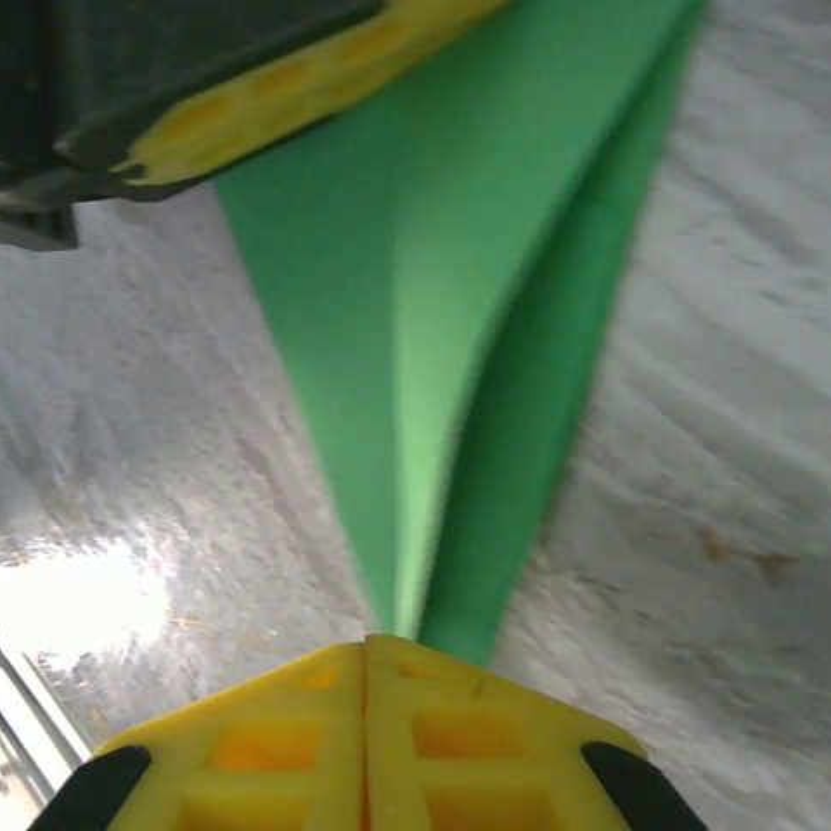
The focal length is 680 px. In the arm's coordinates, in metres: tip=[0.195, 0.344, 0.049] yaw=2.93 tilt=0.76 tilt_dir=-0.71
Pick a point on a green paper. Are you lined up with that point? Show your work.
Green paper: pixel (435, 241)
Where the gripper would land if it went straight down: (480, 604)
Gap right in the picture ≈ -0.007 m
Gap up in the picture ≈ 0.062 m
Picture right, in the arm's axes = (cos(yaw), sin(yaw)) = (cos(2.93), sin(2.93)) = (-0.978, 0.210)
Picture up, in the arm's axes = (-sin(yaw), cos(yaw)) = (-0.210, -0.978)
Move = gap right * picture right + gap up * picture up = -0.007 * (-0.978, 0.210) + 0.062 * (-0.210, -0.978) = (-0.006, -0.062) m
New position = tip + move = (0.195, 0.344) + (-0.006, -0.062) = (0.189, 0.282) m
Distance to move = sqrt((-0.006)^2 + (-0.062)^2) = 0.062 m
Lined up (within 0.02 m)? 0.062 >= 0.02, so no
